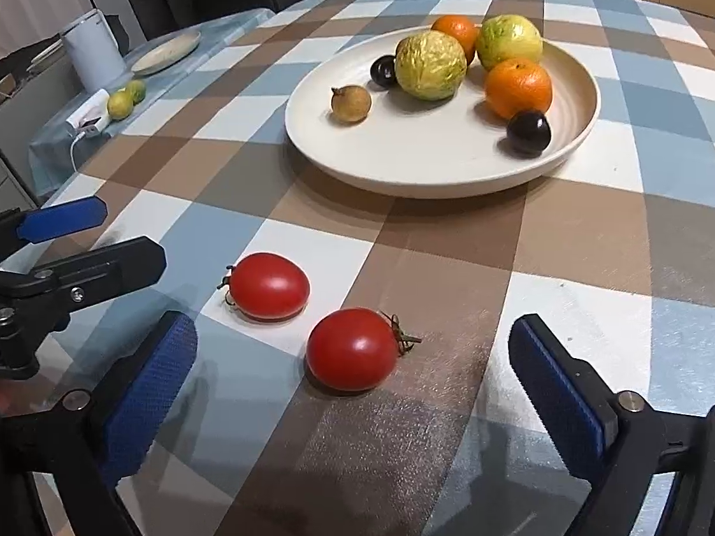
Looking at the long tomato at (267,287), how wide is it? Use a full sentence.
To fit around the long tomato at (267,287), the fingers should spread 3 cm.

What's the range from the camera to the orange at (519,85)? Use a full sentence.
Measured from the camera, the orange at (519,85) is 22 cm away.

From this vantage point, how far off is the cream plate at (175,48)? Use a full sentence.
From the lens, the cream plate at (175,48) is about 94 cm away.

